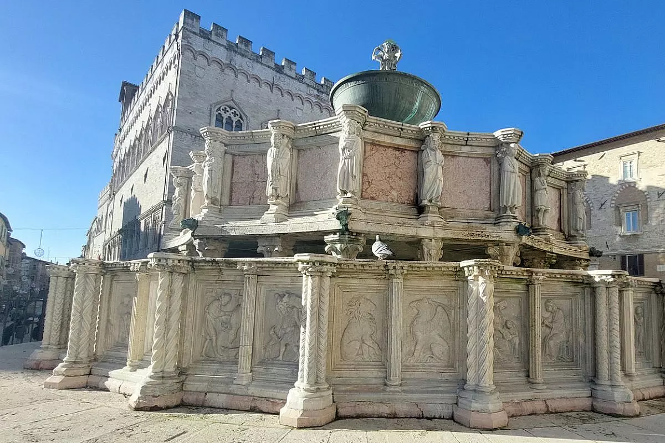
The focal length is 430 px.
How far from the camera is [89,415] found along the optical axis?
20.4ft

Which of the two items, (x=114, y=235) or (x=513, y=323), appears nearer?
(x=513, y=323)

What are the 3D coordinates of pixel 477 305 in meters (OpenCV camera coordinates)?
(2.15, 1.25, 6.38)

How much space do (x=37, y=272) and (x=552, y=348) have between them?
72785 mm

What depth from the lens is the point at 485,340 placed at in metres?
6.23

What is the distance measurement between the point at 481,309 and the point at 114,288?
268 inches

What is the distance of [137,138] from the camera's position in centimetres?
4078

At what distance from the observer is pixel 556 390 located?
6.94m

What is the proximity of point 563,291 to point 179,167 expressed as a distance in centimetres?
924

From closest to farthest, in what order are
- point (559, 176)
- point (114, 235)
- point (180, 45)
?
point (559, 176), point (180, 45), point (114, 235)

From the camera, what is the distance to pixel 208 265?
24.0 feet

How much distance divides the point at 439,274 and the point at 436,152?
3029 mm

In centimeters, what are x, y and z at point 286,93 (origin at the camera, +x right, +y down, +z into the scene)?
(-399, -1116, 3772)

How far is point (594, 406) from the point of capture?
6957mm

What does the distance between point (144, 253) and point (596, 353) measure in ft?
104

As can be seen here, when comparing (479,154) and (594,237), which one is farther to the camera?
(594,237)

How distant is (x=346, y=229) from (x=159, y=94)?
32.2 m

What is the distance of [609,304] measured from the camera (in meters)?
7.34

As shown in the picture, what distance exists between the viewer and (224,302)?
7.19m

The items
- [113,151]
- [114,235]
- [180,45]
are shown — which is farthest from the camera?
[113,151]

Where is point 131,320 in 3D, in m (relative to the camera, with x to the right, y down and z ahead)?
(-3.68, 1.81, 7.89)

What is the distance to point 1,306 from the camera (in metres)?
41.0

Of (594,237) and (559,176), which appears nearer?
(559,176)
